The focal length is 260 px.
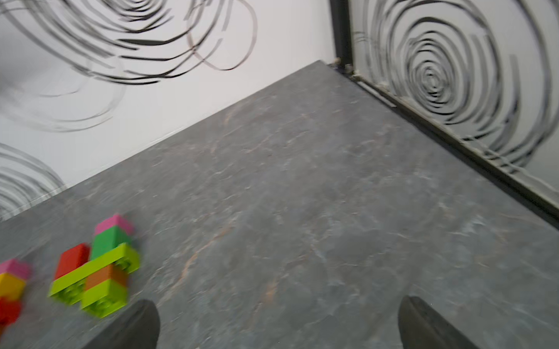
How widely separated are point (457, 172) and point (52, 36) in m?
0.580

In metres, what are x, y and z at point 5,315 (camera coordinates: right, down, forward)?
(-0.352, 0.168, 0.336)

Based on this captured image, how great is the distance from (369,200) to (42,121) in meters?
0.542

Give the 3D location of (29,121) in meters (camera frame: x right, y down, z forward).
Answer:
(-0.426, -0.084, 0.433)

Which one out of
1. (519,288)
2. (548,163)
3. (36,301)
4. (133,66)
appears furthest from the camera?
(133,66)

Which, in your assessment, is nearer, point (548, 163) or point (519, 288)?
point (519, 288)

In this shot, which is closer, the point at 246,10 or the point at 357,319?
the point at 357,319

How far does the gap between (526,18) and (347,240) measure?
0.257m

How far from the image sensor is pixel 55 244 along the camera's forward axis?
417 mm

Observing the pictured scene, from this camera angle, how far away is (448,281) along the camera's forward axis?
23.0cm

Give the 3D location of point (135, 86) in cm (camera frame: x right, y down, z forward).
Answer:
(-25.6, -14.6, 45.4)

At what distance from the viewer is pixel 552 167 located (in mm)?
266

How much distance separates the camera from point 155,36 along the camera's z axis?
0.421m

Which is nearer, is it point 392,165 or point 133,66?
point 392,165

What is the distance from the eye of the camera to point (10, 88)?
39.8 cm

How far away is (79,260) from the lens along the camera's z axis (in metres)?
0.335

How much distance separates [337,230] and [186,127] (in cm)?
37.9

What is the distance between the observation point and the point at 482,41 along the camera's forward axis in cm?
28.0

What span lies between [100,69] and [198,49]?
162mm

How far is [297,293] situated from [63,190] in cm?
52.3

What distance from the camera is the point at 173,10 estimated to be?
409 millimetres

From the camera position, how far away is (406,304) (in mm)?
96

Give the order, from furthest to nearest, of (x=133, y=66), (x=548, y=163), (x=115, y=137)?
(x=115, y=137) > (x=133, y=66) > (x=548, y=163)
